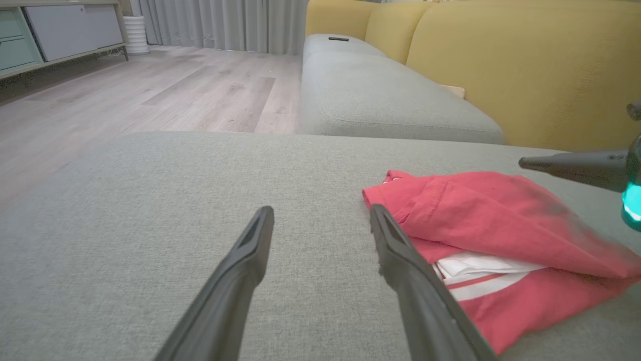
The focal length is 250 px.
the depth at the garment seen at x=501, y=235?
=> roughly 0.203 metres
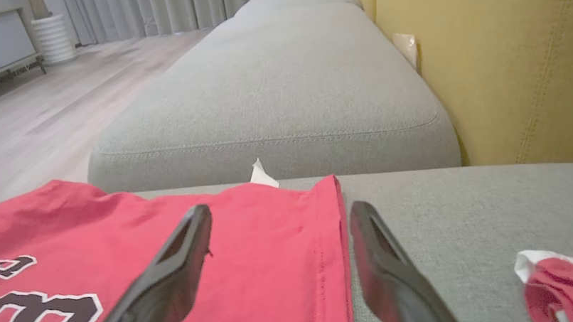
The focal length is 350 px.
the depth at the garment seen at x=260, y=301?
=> roughly 0.187 metres
